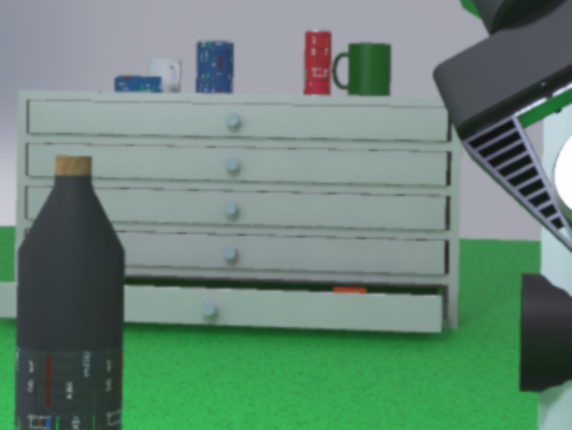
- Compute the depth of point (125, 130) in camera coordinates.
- 254 cm
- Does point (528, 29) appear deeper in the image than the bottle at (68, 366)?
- nope
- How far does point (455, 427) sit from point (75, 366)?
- 63 cm
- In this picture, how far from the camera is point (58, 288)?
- 106 cm
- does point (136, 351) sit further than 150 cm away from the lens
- yep
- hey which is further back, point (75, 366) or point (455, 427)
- point (455, 427)
